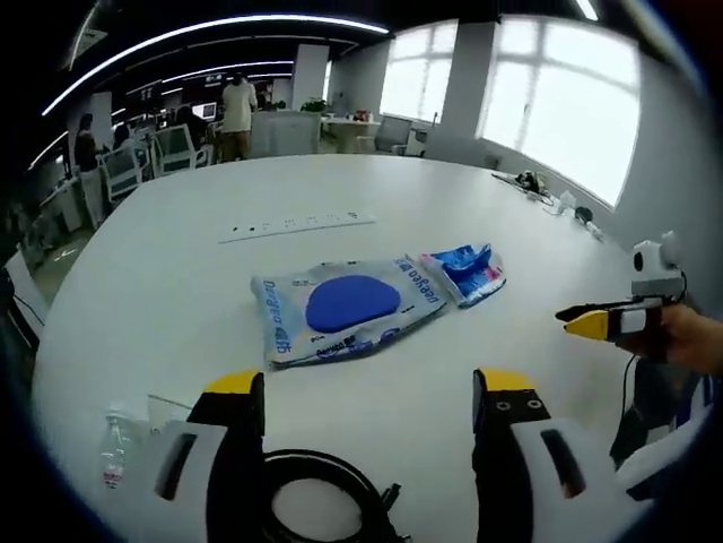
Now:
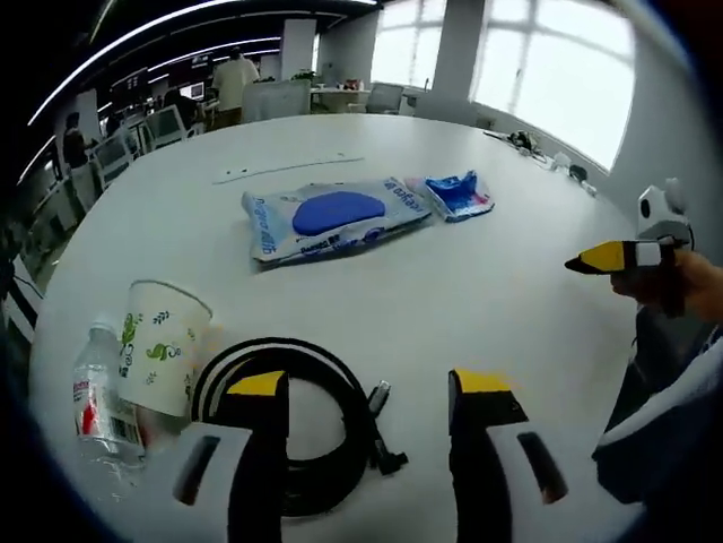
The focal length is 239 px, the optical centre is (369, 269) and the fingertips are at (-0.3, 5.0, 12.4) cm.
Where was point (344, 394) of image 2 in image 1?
[360, 494]
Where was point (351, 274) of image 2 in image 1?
[367, 378]
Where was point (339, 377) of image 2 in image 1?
[356, 481]
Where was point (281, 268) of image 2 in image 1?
[296, 368]
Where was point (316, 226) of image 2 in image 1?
[332, 324]
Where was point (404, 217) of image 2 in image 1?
[420, 312]
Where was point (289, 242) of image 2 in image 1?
[304, 340]
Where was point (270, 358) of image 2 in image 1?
[289, 465]
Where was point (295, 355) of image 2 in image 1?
[314, 463]
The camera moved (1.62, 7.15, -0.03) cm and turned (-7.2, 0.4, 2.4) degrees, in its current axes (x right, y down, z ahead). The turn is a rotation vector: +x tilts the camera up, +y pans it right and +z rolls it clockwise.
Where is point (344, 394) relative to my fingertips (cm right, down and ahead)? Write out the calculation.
Match in image 1: (360, 494)
Lens distortion: too large to triangulate
Depth ≈ 13.5 cm
Right of the camera ≈ -1.6 cm
Down from the camera ≈ 7.9 cm
Offset = (right, down, depth) - fingertips = (-1.6, 7.9, 13.5) - (-0.3, 5.0, 12.4) = (-1.3, 2.9, 1.1) cm
Would closing now pinch that exact spot? no
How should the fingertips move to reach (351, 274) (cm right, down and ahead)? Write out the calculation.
Match in image 1: (367, 378)
Lens distortion: too large to triangulate
Depth ≈ 22.0 cm
Right of the camera = (x - centre x) · depth / focal length = (351 - 369) · 22.0 / 239 = -1.7 cm
Down from the camera = (y - centre y) · depth / focal length = (274 - 269) · 22.0 / 239 = 0.5 cm
Offset = (right, down, depth) - fingertips = (-1.7, 0.5, 22.0) - (-0.3, 5.0, 12.4) = (-1.4, -4.5, 9.6) cm
Would closing now pinch that exact spot? no
